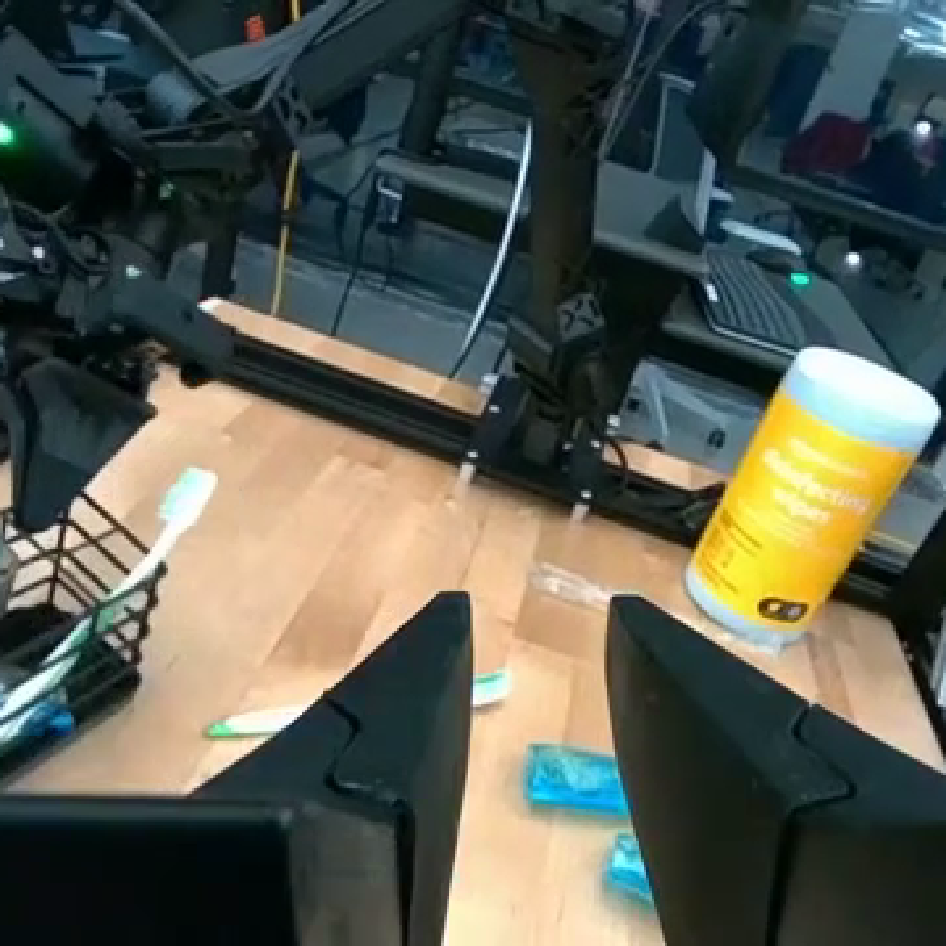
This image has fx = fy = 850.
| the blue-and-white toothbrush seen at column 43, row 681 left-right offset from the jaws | Left: 20.2 centimeters. |
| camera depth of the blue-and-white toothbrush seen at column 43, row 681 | 38.9 centimeters. |
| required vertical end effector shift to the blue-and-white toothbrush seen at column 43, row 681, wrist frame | Down: 16.4 centimeters. |
